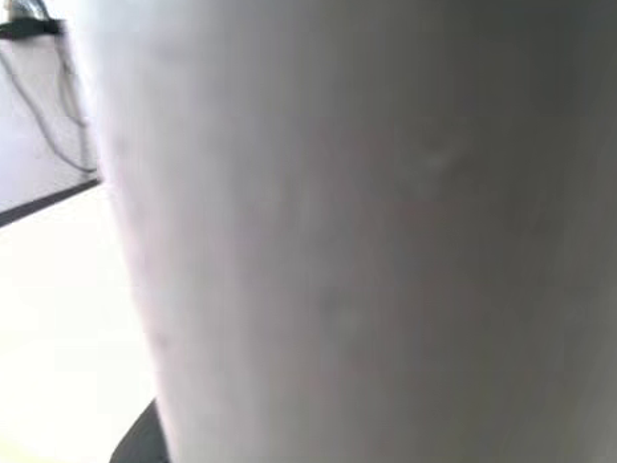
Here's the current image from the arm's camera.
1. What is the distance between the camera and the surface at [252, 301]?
Depth: 47mm.
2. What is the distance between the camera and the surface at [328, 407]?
Depth: 49mm.
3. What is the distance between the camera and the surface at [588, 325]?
Depth: 48mm.
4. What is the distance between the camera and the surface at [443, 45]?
Depth: 36mm.
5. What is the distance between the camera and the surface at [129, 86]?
Depth: 47mm.
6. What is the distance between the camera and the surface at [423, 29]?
Depth: 36mm.
